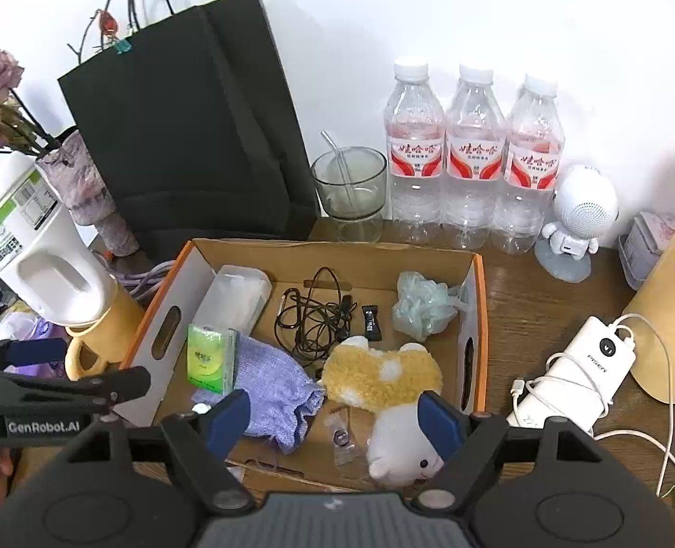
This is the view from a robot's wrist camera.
depth of the green tissue pack at <210, 358> (centimetres):
32.1
direct distance the surface at <467, 309>–the purple cloth at <273, 384> (centimetres):
20.0
sensor-to-purple cloth at <273, 384> distance (centimetres):
32.3
the power bank at <580, 374> z-depth (centimetres):
25.4
camera-nearest of the white robot speaker at <575, 214> and the yellow-white plush toy at <391, 388>:
yellow-white plush toy
the orange-edged cardboard box at <479, 304> depth from viewpoint (centimetres):
28.7
est. distance the white robot speaker at <575, 214> to the yellow-white plush toy at <391, 388> (centimetres):
26.9
the black paper bag at <193, 129> range from camera (centimetres):
30.6
